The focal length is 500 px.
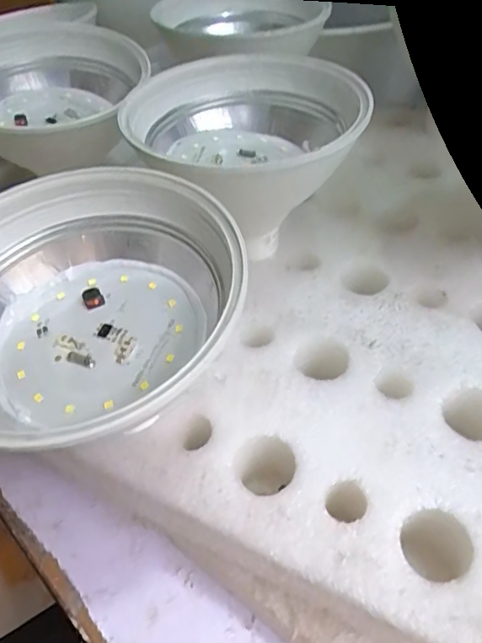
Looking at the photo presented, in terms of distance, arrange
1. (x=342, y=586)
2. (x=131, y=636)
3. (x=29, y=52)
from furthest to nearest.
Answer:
1. (x=29, y=52)
2. (x=131, y=636)
3. (x=342, y=586)

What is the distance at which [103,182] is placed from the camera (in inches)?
7.76

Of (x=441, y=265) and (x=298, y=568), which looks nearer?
(x=298, y=568)

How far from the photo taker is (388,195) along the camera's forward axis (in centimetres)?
32.0

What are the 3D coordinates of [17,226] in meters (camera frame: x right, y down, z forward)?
(-0.088, -0.038, 0.199)

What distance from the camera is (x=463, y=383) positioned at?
0.735 feet

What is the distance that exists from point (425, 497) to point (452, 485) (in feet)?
0.04

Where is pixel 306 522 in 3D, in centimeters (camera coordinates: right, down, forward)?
(2.5, 7.6, 18.9)

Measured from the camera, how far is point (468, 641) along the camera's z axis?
160mm

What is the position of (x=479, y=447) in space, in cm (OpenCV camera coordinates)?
(9.6, 5.1, 20.3)

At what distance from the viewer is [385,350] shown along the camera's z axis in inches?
9.34

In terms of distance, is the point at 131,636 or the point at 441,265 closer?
the point at 131,636

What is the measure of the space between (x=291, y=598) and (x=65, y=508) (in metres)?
0.14

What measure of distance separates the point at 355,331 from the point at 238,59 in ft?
0.49

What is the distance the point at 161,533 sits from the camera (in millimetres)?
265

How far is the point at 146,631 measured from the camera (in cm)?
23.3

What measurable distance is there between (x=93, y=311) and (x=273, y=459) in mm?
94

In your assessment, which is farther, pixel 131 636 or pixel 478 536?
pixel 131 636

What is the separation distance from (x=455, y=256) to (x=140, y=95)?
0.614 ft

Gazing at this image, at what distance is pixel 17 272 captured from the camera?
20.2 cm

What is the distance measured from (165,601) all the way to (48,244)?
17.5 centimetres

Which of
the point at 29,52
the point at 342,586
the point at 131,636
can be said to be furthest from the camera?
the point at 29,52

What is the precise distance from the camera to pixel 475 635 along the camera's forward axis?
160 mm
